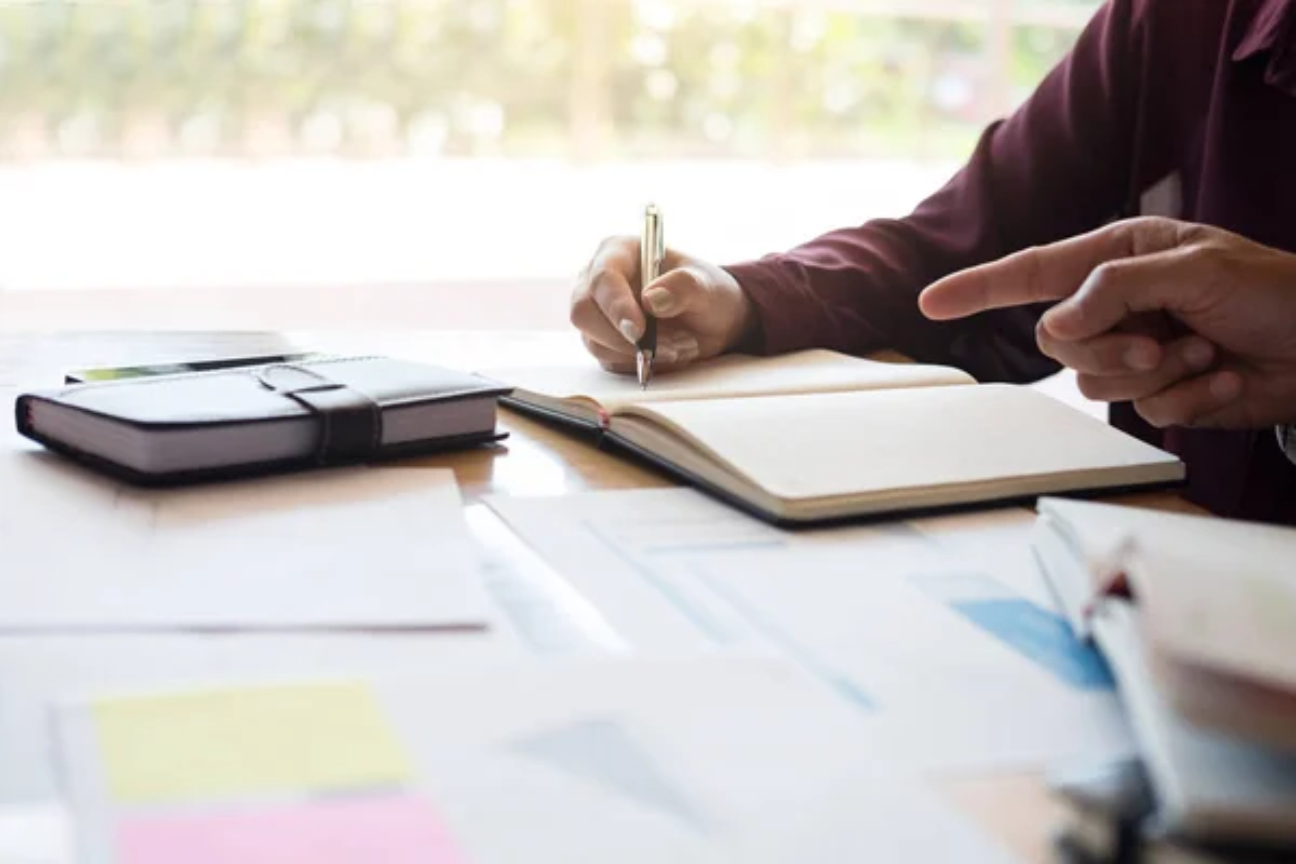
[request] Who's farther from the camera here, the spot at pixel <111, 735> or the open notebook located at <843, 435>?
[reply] open notebook located at <843, 435>
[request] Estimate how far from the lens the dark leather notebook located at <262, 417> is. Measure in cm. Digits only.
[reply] 106
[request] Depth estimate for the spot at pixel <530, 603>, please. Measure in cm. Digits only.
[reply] 92
